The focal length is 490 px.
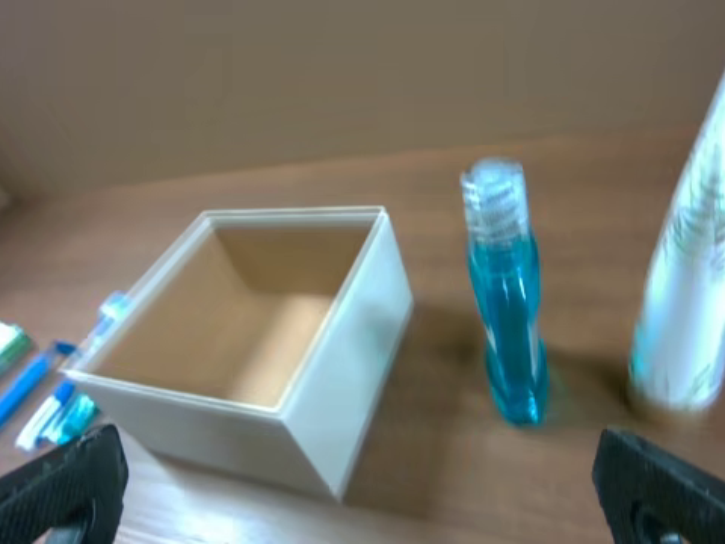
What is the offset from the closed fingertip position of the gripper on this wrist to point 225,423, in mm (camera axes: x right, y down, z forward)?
(-83, 56, 199)

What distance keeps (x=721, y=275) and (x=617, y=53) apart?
0.388 m

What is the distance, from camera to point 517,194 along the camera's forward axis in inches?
9.44

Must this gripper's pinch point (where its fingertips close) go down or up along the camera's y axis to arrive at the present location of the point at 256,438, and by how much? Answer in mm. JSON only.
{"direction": "down", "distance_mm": 65}

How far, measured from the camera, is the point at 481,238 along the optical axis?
0.251 metres

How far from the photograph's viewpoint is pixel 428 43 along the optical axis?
1.830ft

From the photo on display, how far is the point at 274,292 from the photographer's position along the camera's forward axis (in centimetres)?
50.9

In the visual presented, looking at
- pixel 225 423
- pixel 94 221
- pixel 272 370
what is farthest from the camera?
pixel 94 221

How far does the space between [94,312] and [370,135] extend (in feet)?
1.350

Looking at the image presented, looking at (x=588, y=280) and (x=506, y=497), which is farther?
(x=588, y=280)

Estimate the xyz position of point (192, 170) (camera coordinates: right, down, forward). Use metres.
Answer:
(-0.274, -0.165, 0.797)

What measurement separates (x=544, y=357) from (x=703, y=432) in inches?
4.08

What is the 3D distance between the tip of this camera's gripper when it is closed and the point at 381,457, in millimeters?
268

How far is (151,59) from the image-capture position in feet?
2.226

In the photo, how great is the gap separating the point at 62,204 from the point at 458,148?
699 millimetres

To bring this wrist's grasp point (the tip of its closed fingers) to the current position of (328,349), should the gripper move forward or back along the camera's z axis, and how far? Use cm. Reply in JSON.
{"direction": "forward", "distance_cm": 20.3}

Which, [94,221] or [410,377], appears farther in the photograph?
[94,221]

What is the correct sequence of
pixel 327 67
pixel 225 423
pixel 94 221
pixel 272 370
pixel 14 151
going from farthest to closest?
pixel 14 151
pixel 94 221
pixel 327 67
pixel 272 370
pixel 225 423

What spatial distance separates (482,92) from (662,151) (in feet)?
0.682

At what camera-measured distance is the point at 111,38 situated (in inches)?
26.46

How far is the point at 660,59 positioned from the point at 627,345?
0.334m

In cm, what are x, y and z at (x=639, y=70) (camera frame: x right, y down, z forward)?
(29.8, -21.6, 51.4)

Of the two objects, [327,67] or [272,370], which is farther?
[327,67]

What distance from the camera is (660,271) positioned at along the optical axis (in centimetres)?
23.9

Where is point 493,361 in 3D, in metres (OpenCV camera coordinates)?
(0.082, 0.056, 0.304)

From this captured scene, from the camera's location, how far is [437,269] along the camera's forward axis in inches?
18.66

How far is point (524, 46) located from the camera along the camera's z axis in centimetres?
53.1
